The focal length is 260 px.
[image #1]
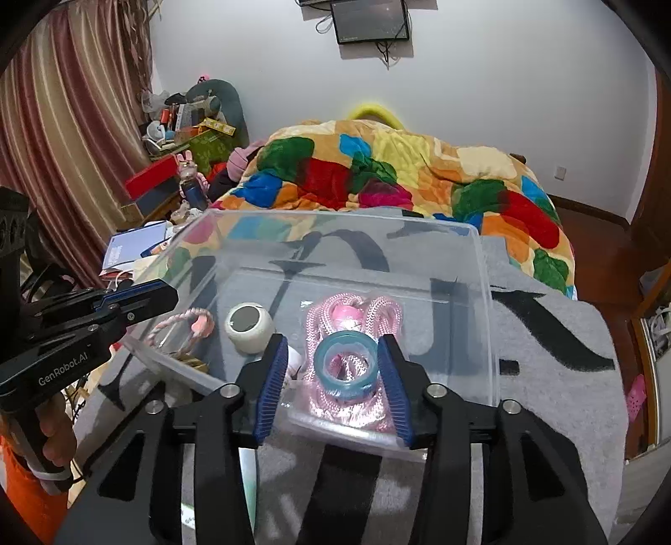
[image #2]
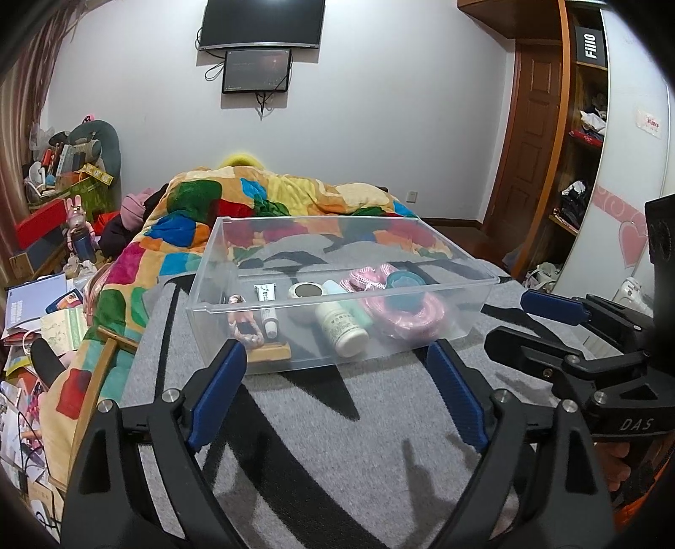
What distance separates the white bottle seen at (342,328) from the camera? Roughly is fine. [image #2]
It's 18 centimetres away.

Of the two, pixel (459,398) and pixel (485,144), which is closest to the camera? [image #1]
I'd say pixel (459,398).

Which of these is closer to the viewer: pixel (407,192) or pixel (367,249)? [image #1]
Looks like pixel (367,249).

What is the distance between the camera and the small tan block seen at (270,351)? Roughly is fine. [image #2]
It's 17 centimetres away.

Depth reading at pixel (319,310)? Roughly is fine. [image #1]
The depth is 20 centimetres.

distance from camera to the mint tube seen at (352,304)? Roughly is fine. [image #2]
Approximately 17 centimetres.

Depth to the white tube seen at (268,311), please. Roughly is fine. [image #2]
Approximately 15 centimetres.

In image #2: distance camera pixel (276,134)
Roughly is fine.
I'd say 146 centimetres.

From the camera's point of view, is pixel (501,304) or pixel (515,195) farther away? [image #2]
Pixel (515,195) is farther.

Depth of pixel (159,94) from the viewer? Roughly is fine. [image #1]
Looks like 132 centimetres.

